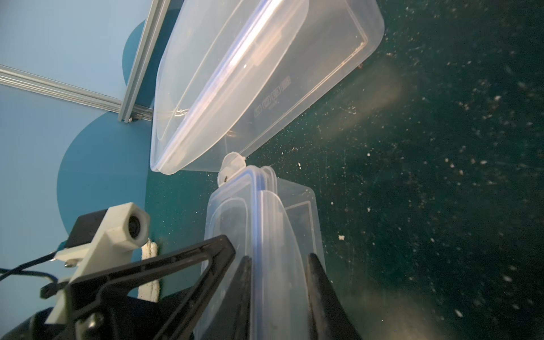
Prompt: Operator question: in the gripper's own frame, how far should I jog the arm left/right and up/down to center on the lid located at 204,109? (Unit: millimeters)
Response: 47 millimeters to the left, then 60 millimeters up

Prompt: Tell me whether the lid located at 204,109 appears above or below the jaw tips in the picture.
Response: above

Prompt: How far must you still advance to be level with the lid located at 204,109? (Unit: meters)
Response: 0.067 meters

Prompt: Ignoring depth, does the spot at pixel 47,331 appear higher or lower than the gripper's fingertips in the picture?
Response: lower

